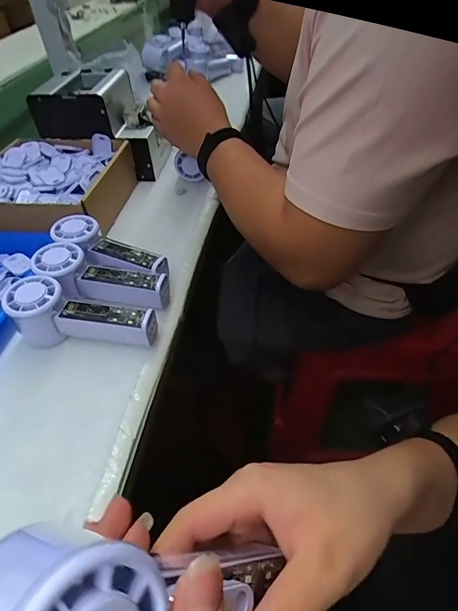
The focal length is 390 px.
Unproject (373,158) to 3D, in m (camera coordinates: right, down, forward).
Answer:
(0.115, -0.117, 0.308)

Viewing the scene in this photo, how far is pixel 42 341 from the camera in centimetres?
42.0

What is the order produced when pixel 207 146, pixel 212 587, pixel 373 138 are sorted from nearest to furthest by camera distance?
pixel 212 587 < pixel 373 138 < pixel 207 146

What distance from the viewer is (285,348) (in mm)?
625

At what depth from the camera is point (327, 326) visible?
581 millimetres

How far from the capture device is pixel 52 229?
48.7 centimetres

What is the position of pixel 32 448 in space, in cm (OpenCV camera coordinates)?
(-17.8, 13.0, 35.1)

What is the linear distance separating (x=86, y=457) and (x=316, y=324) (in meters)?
0.371

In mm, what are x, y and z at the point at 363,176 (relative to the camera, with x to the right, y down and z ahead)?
(111, -106, 319)

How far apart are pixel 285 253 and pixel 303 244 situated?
0.095 ft

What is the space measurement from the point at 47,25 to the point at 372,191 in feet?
2.302

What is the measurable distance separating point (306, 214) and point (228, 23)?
0.418 metres

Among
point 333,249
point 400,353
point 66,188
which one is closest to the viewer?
point 333,249

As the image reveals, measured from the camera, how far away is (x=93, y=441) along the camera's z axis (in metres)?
0.343

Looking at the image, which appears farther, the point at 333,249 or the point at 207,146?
the point at 207,146

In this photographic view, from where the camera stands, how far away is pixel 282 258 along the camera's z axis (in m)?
0.422

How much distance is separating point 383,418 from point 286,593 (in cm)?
18.5

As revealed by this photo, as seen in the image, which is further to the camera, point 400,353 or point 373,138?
point 400,353

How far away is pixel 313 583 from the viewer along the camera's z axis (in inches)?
7.07

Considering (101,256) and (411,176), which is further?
(101,256)

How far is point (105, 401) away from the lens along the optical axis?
370mm

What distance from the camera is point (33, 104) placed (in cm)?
61.7

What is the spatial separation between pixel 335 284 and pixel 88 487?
1.027ft
